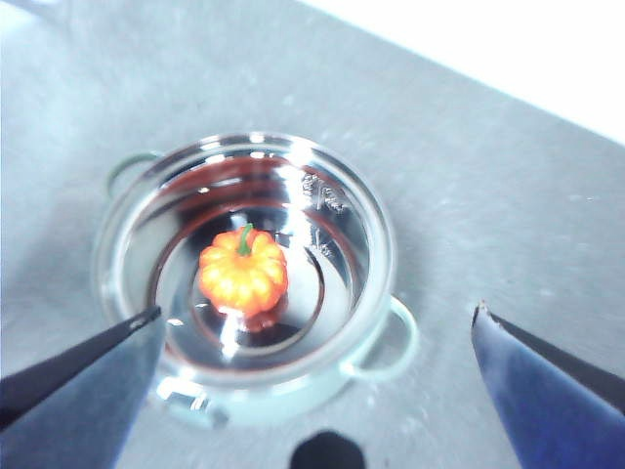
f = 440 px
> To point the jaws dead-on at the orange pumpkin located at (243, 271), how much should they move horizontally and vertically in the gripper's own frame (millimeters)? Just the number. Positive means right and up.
(-64, -92)
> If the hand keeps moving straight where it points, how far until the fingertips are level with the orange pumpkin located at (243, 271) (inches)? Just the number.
9
